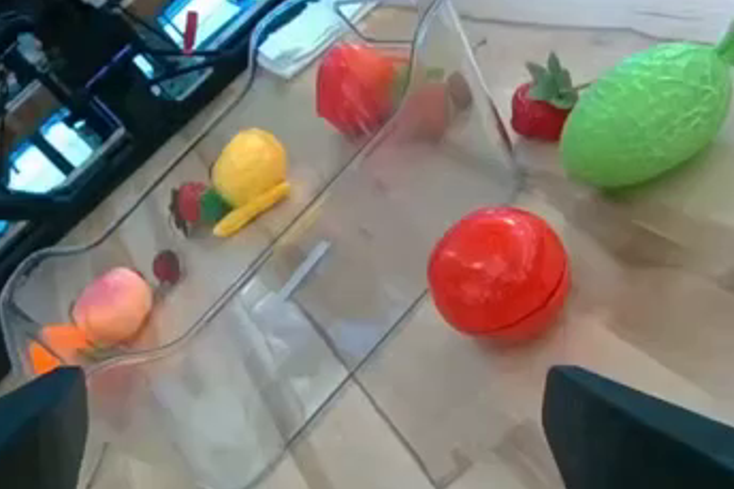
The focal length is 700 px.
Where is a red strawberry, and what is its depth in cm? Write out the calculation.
Location: (545, 97)
Opposite edges: (528, 135), (560, 63)
Size in the image = sqrt((560 - 528)^2 + (135 - 63)^2) = 79 px
True size ≈ 3.7 cm
Depth = focal length * true size / size in the image = 700 * 3.7 / 79 = 32.8 cm
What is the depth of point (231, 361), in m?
0.40
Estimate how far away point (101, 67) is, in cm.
70.0
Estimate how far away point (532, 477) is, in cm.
23.8
